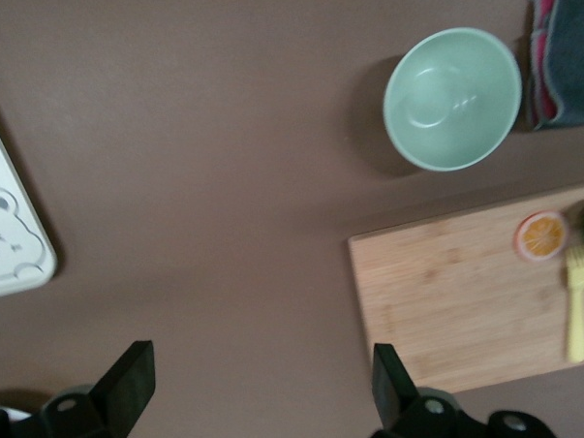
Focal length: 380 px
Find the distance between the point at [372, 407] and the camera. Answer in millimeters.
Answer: about 493 millimeters
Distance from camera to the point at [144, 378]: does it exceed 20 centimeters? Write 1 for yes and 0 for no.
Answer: 0
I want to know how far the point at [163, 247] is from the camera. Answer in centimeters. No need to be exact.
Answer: about 42 centimeters
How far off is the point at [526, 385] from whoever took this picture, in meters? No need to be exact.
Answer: about 0.49 meters
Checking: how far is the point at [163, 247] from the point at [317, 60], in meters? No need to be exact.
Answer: about 0.26 meters
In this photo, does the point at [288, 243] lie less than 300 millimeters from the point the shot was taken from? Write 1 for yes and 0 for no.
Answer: 0
